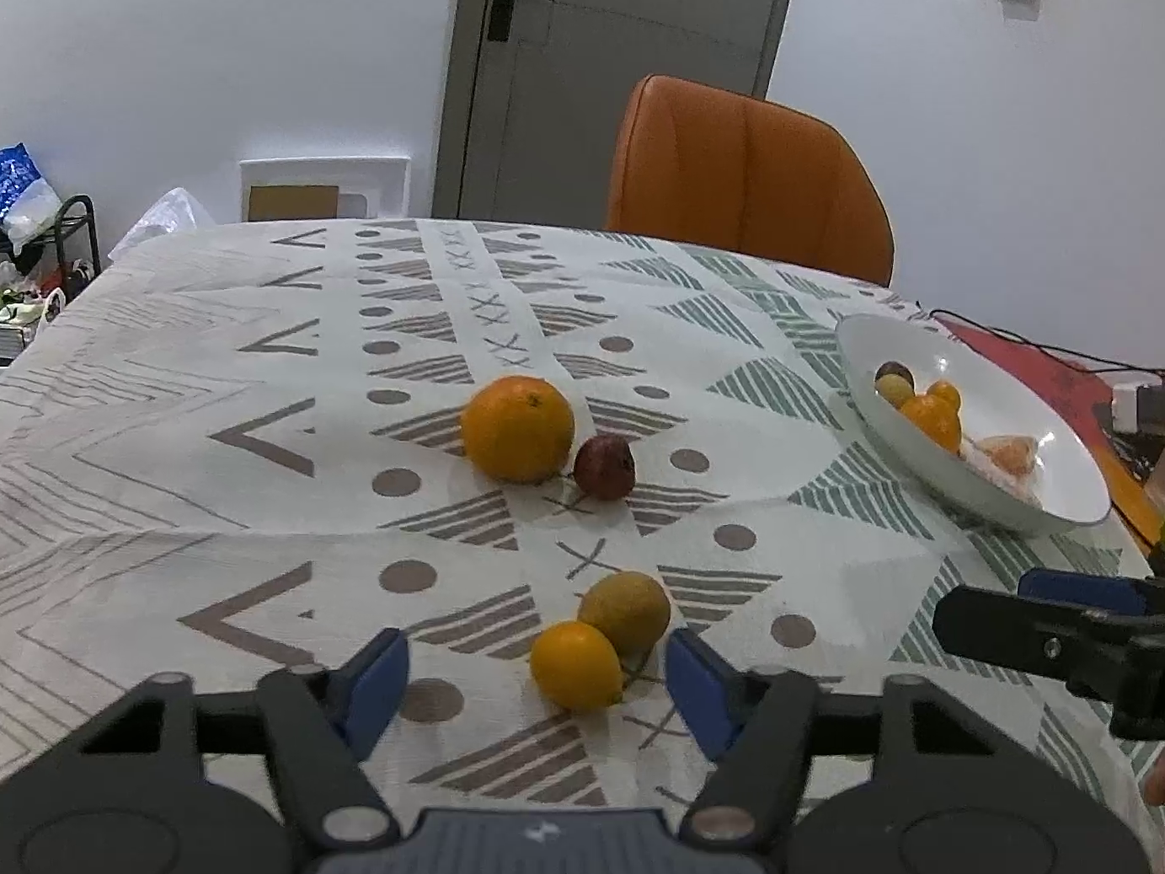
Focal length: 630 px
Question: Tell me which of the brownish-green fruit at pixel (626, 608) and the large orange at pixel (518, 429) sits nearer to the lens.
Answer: Of the brownish-green fruit at pixel (626, 608) and the large orange at pixel (518, 429), nearest the camera position is the brownish-green fruit.

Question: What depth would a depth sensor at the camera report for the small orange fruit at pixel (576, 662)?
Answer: From the viewpoint of this photo, the small orange fruit at pixel (576, 662) is 162 mm away.

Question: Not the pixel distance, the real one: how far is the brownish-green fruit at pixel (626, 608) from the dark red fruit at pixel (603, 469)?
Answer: The real-world distance between the brownish-green fruit at pixel (626, 608) and the dark red fruit at pixel (603, 469) is approximately 66 mm.

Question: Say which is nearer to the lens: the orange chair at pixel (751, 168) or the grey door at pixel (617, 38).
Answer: Depth-wise, of the orange chair at pixel (751, 168) and the grey door at pixel (617, 38), the nearer is the orange chair.

